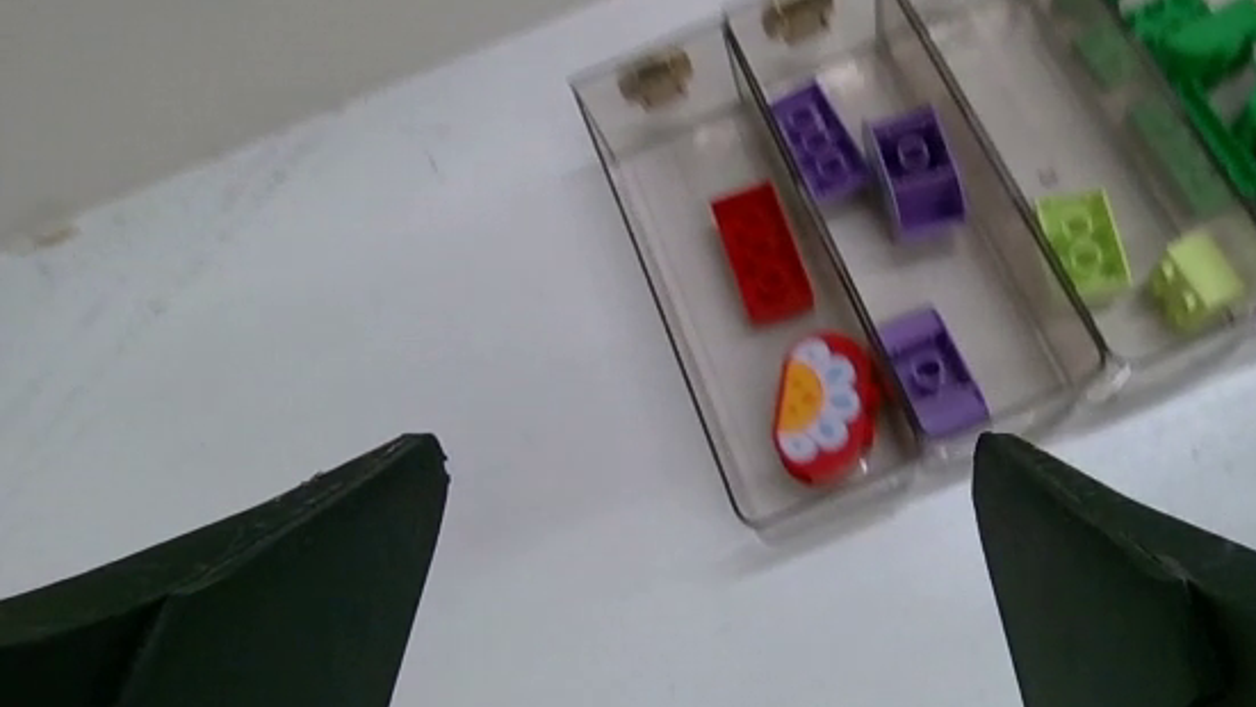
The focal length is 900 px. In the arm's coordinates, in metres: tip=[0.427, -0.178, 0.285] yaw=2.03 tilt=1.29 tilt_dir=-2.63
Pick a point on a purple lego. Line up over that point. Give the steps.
Purple lego: pixel (949, 404)
Going straight down, the gripper lands at: (818, 622)
Offset right in the picture ≈ 0.062 m
Offset up in the picture ≈ 0.087 m
Picture right, in the arm's axes = (cos(yaw), sin(yaw)) = (cos(2.03), sin(2.03)) = (-0.443, 0.896)
Picture up, in the arm's axes = (-sin(yaw), cos(yaw)) = (-0.896, -0.443)
Move = offset right × picture right + offset up × picture up = 0.062 × (-0.443, 0.896) + 0.087 × (-0.896, -0.443) = (-0.105, 0.017) m
New position = tip + move = (0.427, -0.178) + (-0.105, 0.017) = (0.322, -0.161) m
Length of the move = √((-0.105)² + 0.017²) = 0.106 m
Already lined up (within 0.02 m)? 0.106 ≥ 0.02, so no
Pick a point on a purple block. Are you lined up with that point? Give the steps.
Purple block: pixel (908, 149)
Going straight down, the gripper lands at: (818, 622)
Offset right in the picture ≈ 0.052 m
Offset up in the picture ≈ 0.202 m
Picture right, in the arm's axes = (cos(yaw), sin(yaw)) = (cos(2.03), sin(2.03)) = (-0.443, 0.896)
Picture up, in the arm's axes = (-sin(yaw), cos(yaw)) = (-0.896, -0.443)
Move = offset right × picture right + offset up × picture up = 0.052 × (-0.443, 0.896) + 0.202 × (-0.896, -0.443) = (-0.204, -0.043) m
New position = tip + move = (0.427, -0.178) + (-0.204, -0.043) = (0.223, -0.221) m
Length of the move = √((-0.204)² + (-0.043)²) = 0.208 m
Lined up (within 0.02 m)? 0.208 ≥ 0.02, so no
